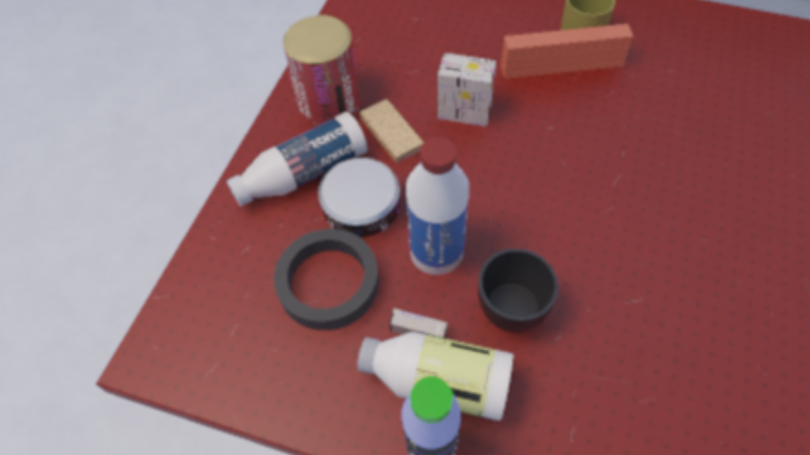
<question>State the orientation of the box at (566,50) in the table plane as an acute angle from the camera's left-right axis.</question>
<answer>7 deg</answer>
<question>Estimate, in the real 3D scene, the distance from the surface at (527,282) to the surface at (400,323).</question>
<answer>14 centimeters</answer>
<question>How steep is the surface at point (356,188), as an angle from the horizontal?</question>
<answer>0 deg</answer>
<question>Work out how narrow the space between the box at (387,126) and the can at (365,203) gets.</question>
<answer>3 centimeters</answer>
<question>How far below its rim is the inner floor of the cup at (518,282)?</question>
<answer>5 centimeters</answer>
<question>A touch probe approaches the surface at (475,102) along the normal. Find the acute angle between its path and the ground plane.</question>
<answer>0 deg</answer>
